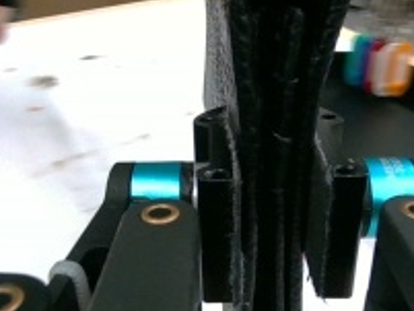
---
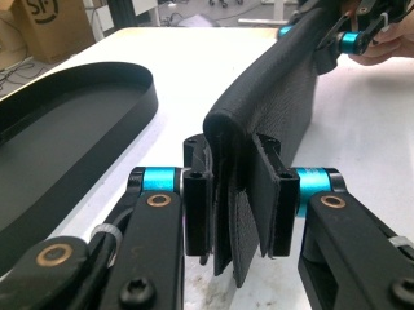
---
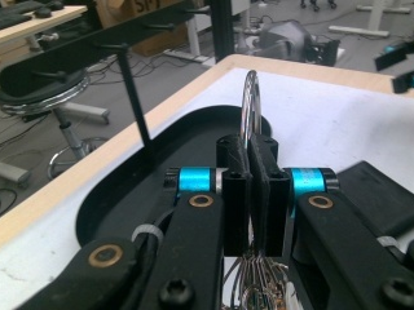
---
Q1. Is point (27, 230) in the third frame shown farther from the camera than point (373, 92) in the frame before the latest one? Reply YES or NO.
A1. YES

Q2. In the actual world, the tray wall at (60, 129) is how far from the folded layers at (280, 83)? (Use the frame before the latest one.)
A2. about 0.251m

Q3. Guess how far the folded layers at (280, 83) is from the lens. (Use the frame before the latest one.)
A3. about 0.139m

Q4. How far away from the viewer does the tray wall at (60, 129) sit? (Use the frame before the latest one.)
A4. about 0.298m

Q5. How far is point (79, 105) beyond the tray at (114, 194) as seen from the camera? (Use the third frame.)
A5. about 1.455m

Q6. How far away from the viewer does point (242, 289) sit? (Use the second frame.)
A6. about 0.155m

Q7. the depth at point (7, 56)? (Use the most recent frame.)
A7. about 1.496m

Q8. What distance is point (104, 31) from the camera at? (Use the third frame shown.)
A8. about 0.272m

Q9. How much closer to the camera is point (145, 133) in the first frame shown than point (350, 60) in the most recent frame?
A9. 1.652m

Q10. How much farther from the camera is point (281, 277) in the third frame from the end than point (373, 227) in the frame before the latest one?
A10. 0.029m

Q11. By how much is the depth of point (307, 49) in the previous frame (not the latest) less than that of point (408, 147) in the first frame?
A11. 0.163m

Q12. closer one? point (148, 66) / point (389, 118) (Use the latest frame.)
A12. point (389, 118)

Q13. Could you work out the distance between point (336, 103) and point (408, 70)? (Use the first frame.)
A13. about 0.071m

